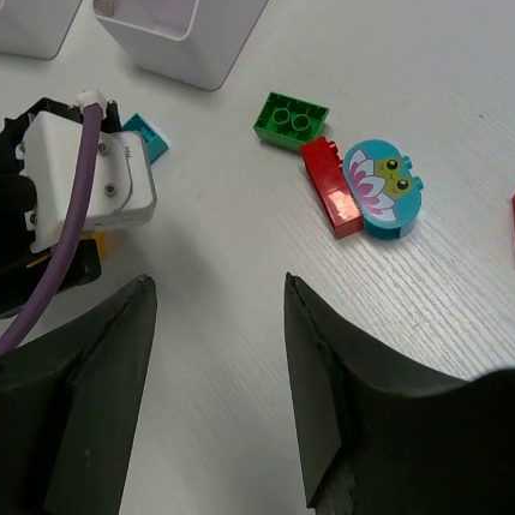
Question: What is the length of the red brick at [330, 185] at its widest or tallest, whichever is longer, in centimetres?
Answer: 6.9 centimetres

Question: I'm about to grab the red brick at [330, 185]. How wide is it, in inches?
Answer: 0.8 inches

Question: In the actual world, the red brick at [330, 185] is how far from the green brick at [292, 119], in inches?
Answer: 2.5 inches

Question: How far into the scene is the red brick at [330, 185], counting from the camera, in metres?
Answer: 0.310 metres

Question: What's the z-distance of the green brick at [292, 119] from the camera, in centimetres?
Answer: 34.2 centimetres

